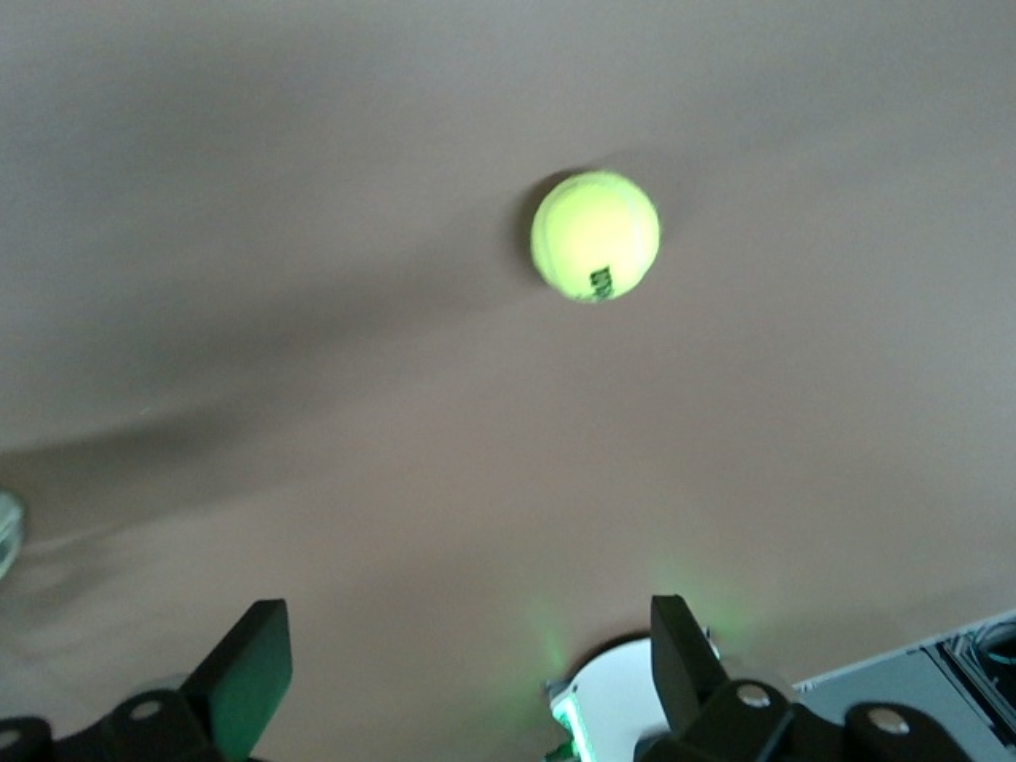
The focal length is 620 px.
How wide does the hand have to open to take the tennis ball?
6.6 centimetres
